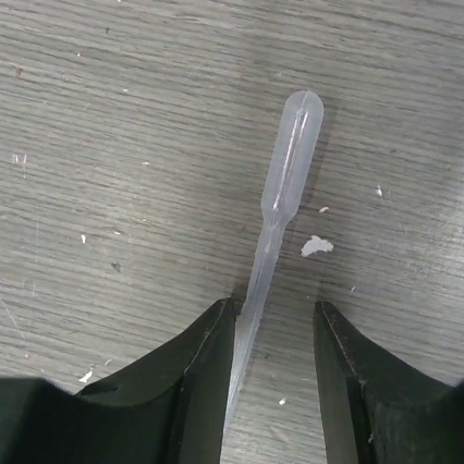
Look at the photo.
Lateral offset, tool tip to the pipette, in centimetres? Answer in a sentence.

The lateral shift required before the jaws line up with the pipette is 0.9 cm to the right.

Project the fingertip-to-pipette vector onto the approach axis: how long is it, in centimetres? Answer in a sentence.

To be level with the pipette, the gripper must still advance 3.4 cm.

